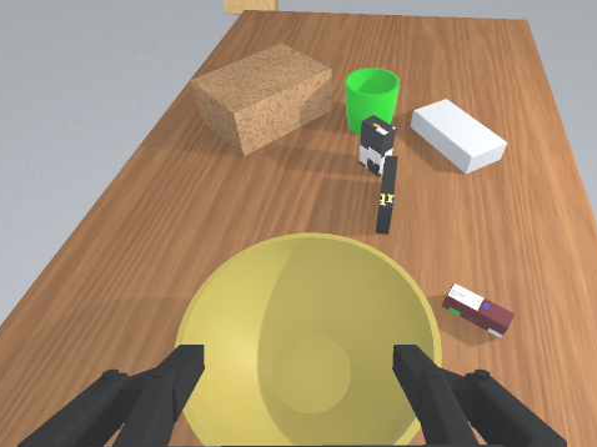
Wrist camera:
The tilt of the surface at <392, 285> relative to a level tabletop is 68 degrees.
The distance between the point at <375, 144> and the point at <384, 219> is 3.8 in.
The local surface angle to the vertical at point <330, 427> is 46 degrees.
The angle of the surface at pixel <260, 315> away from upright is 43 degrees.
